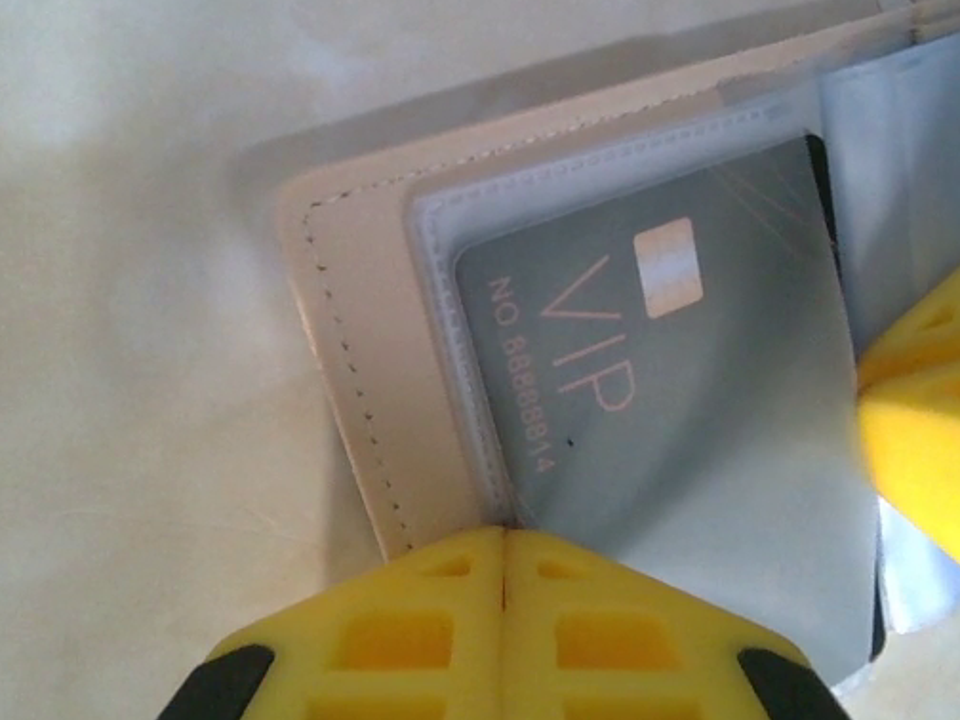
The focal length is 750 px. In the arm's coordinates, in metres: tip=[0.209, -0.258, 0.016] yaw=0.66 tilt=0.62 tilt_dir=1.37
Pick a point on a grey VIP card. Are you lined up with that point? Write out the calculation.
Grey VIP card: at (663, 385)
Where the gripper would land if lowered vertically: (486, 554)
Gap right in the image ≈ 0.022 m
Gap up in the image ≈ 0.022 m
Image right, in the arm's axes = (cos(yaw), sin(yaw)) = (cos(0.66), sin(0.66)) = (0.790, 0.613)
Image up, in the arm's axes = (-sin(yaw), cos(yaw)) = (-0.613, 0.790)
Move = gap right * image right + gap up * image up = 0.022 * (0.790, 0.613) + 0.022 * (-0.613, 0.790) = (0.004, 0.031) m
Goal = tip + move = (0.209, -0.258) + (0.004, 0.031) = (0.213, -0.227) m
Length of the move = sqrt(0.004^2 + 0.031^2) = 0.031 m
Lined up (within 0.02 m)? 0.031 >= 0.02, so no
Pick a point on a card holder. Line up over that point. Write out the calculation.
Card holder: at (349, 385)
Where the gripper would land if lowered vertically: (486, 554)
Gap right in the image ≈ -0.019 m
Gap up in the image ≈ 0.025 m
Image right, in the arm's axes = (cos(yaw), sin(yaw)) = (cos(0.66), sin(0.66)) = (0.790, 0.613)
Image up, in the arm's axes = (-sin(yaw), cos(yaw)) = (-0.613, 0.790)
Move = gap right * image right + gap up * image up = -0.019 * (0.790, 0.613) + 0.025 * (-0.613, 0.790) = (-0.030, 0.008) m
Goal = tip + move = (0.209, -0.258) + (-0.030, 0.008) = (0.179, -0.250) m
Length of the move = sqrt((-0.030)^2 + 0.008^2) = 0.031 m
Lined up before moving (within 0.02 m)? 0.031 >= 0.02, so no
